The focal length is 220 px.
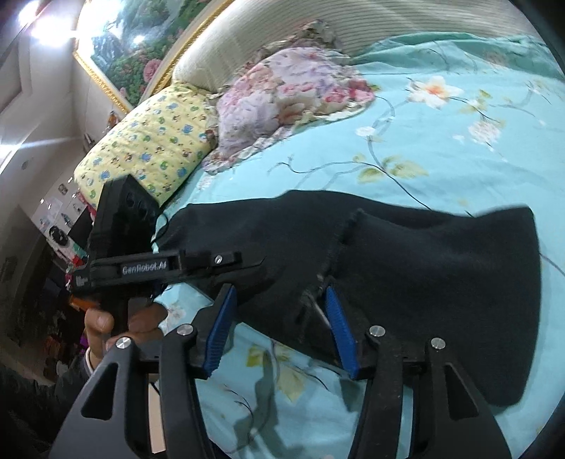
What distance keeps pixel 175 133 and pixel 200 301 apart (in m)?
0.530

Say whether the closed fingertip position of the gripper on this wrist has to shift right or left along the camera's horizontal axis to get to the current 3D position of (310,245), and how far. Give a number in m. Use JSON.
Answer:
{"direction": "right", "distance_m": 0.025}

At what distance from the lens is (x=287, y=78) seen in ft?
1.295

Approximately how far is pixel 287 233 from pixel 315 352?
0.384 ft

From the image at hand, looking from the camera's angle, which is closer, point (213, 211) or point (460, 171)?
point (460, 171)

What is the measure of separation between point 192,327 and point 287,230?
0.507 feet

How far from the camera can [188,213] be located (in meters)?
0.389

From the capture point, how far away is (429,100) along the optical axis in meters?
0.245

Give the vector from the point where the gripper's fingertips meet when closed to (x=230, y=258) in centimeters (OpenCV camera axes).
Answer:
(-4.1, -1.6, 4.0)

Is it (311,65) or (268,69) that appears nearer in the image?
(311,65)

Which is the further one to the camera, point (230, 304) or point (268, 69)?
point (268, 69)

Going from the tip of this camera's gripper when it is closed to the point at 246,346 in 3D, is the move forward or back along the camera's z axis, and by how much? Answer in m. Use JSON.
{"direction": "forward", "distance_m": 0.054}

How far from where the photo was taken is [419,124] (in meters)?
0.234

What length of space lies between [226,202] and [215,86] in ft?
1.652

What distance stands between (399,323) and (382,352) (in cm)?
5.9

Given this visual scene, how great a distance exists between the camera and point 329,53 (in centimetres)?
36.5

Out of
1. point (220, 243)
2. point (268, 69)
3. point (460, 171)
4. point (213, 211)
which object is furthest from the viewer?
point (268, 69)

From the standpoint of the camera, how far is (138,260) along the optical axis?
4.75 inches

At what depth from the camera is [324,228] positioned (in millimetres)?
193

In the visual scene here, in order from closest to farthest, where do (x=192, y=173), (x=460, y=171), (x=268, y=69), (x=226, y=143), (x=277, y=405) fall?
(x=277, y=405)
(x=460, y=171)
(x=268, y=69)
(x=226, y=143)
(x=192, y=173)

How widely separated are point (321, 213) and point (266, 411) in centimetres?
18.8

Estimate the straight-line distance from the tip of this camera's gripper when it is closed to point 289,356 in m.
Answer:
0.068

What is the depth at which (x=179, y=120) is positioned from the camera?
0.559m

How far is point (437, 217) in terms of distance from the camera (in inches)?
5.14

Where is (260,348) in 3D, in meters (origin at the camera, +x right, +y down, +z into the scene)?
(-0.019, 0.103, 0.175)

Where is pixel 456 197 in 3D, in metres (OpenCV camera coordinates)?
(0.159, -0.032, 0.147)

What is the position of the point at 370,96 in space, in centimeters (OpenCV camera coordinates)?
(17.5, -26.7, 33.9)
